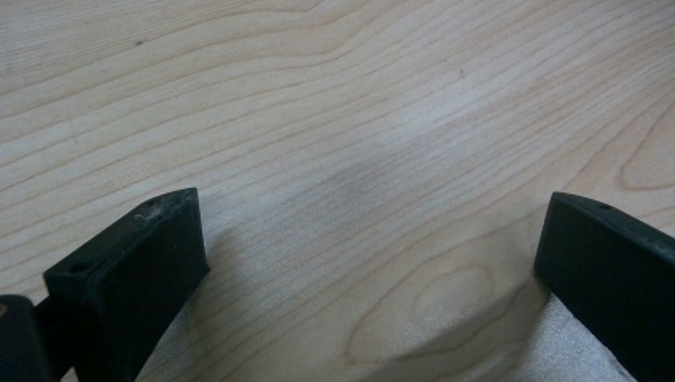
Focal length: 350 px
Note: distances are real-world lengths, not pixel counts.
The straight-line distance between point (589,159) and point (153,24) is 0.17m.
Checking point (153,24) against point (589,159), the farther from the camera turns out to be point (153,24).
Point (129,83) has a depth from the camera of 0.12m.
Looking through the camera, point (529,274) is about 0.09m away.
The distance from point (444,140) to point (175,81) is 0.10m.
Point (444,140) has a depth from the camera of 0.11m.
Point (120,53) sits 0.13m from the camera.
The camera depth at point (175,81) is 0.12m.
